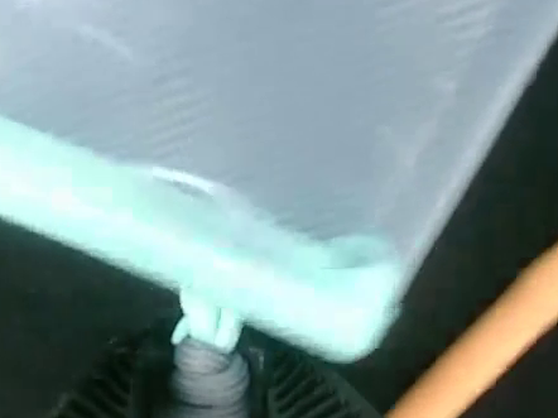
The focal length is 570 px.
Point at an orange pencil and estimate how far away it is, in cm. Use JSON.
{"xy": [506, 331], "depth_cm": 12.2}
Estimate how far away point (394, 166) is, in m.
0.11
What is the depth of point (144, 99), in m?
0.11
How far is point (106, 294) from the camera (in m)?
0.12
